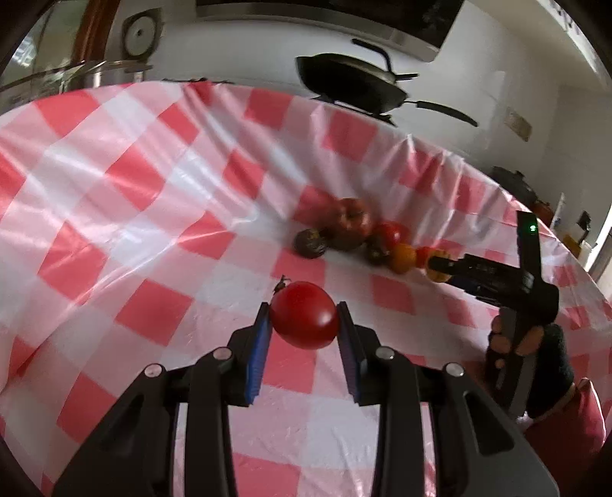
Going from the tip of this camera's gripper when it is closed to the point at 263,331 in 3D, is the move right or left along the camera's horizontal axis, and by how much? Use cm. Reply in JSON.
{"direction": "left", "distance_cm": 1.8}

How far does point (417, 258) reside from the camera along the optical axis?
0.325m

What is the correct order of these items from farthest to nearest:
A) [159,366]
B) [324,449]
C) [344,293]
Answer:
1. [344,293]
2. [324,449]
3. [159,366]

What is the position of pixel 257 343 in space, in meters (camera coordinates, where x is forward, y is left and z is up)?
(0.087, 0.019, -0.036)

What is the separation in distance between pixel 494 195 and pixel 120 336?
1.586 feet

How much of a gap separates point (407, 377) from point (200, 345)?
149mm

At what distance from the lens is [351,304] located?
0.236m

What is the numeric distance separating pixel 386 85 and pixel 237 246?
0.460m

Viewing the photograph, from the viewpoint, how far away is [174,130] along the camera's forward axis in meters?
0.213

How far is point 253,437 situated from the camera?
0.370ft

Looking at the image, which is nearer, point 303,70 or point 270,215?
point 270,215

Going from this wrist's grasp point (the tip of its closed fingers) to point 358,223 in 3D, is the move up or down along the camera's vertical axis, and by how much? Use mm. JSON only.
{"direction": "up", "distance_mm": 69}

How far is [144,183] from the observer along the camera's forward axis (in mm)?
177

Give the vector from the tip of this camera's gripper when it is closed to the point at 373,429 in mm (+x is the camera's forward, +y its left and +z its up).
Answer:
(1, -50, -96)

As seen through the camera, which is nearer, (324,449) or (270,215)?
(324,449)

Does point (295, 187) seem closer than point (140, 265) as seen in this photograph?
No

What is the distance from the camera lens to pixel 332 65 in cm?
38.4

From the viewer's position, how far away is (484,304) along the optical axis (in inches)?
11.89

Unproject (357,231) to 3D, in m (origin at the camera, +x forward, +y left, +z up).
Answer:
(0.278, -0.062, 0.024)

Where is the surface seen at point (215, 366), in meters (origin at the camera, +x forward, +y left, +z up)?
(0.070, 0.031, -0.039)

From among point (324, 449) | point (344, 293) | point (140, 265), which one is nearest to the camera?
point (324, 449)

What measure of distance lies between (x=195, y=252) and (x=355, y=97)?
0.478 meters

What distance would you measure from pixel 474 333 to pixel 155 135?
1.475ft

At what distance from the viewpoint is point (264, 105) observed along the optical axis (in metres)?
0.258

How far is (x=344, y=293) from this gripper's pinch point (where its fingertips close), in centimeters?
12.2

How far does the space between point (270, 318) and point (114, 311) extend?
150 millimetres

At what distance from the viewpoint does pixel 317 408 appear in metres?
0.141
